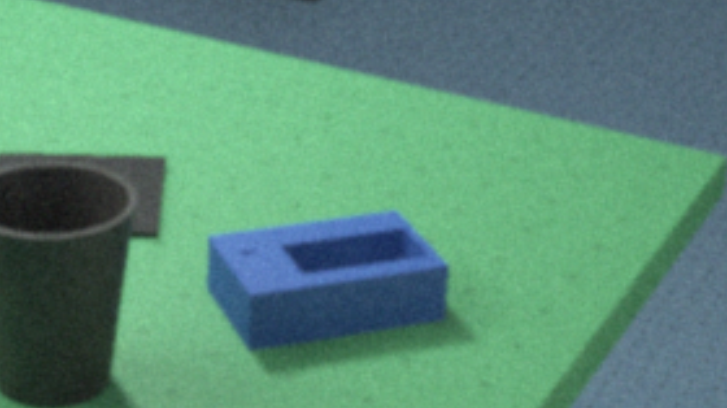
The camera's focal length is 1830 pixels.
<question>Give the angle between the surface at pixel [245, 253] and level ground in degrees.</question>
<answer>0 degrees</answer>
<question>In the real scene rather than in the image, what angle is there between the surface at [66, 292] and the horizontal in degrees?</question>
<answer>83 degrees</answer>
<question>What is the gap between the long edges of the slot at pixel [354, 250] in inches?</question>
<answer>1.4 inches</answer>
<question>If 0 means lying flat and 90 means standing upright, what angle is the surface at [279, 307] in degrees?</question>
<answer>90 degrees</answer>
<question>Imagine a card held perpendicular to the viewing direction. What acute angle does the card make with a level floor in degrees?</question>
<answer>64 degrees</answer>
